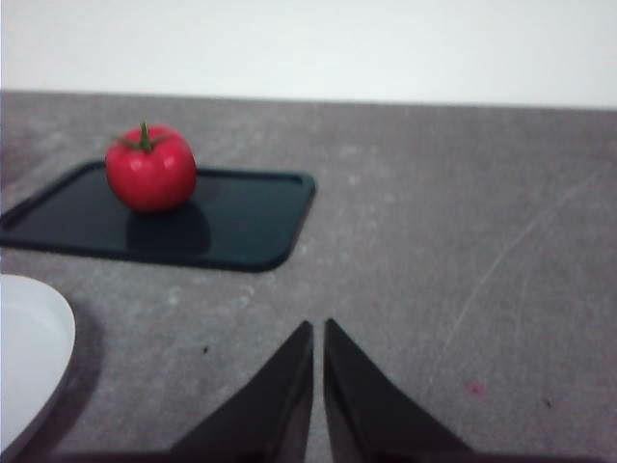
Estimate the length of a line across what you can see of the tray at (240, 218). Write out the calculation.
Physical size ≈ 27.4 cm
Edge pixels: (15, 205), (302, 224)
Size in pixels = √((302 − 15)² + (224 − 205)²) = 288 px
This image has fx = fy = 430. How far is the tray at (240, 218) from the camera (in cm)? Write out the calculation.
Depth = focal length × physical size ÷ size in pixels = 430 × 27.4 ÷ 288 = 40.9 cm
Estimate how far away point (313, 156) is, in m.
0.51
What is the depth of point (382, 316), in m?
0.29
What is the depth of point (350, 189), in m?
0.44
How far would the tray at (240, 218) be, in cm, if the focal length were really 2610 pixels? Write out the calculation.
Depth = focal length × physical size ÷ size in pixels = 2610 × 27.4 ÷ 288 = 248.3 cm
